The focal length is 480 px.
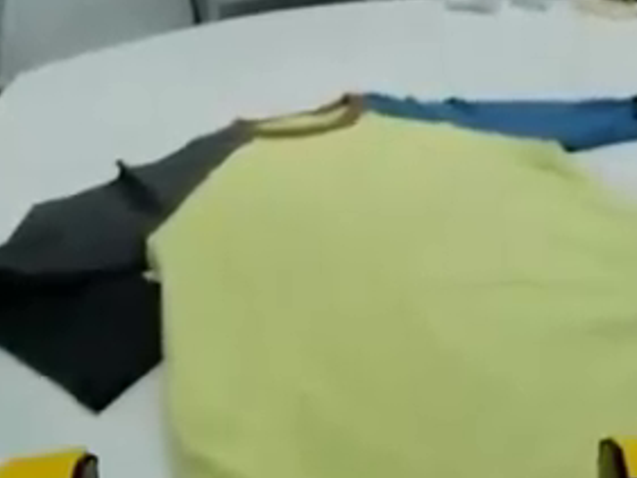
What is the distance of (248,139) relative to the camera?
0.442 m

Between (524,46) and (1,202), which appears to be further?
(524,46)

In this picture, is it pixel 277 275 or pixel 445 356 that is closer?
pixel 445 356

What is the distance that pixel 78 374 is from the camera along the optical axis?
22.9 cm

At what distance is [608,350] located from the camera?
0.697 feet

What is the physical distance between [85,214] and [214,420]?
0.225 m

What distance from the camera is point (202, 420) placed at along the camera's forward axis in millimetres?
202

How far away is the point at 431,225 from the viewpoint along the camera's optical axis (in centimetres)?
31.4

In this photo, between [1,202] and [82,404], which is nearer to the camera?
[82,404]

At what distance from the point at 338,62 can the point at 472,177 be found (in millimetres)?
376

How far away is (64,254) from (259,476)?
0.692 feet

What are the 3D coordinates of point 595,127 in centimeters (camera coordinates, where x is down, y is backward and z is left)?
(-11.2, -42.2, -27.9)

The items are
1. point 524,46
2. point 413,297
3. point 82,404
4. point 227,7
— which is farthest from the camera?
point 227,7

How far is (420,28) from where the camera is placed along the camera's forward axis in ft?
2.784

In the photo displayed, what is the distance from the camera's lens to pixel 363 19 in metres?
0.953

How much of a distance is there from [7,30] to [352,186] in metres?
2.612

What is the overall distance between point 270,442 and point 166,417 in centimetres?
5.5

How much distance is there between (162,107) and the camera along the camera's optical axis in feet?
1.831

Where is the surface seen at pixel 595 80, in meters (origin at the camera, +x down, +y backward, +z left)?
(-0.229, -0.586, -0.397)

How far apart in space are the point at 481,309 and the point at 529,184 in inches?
5.93

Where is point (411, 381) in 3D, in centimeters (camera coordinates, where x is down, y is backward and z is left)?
(6.7, -21.5, -4.3)

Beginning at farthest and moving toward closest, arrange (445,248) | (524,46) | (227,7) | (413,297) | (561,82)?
(227,7) > (524,46) > (561,82) > (445,248) > (413,297)

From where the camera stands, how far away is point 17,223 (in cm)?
36.4
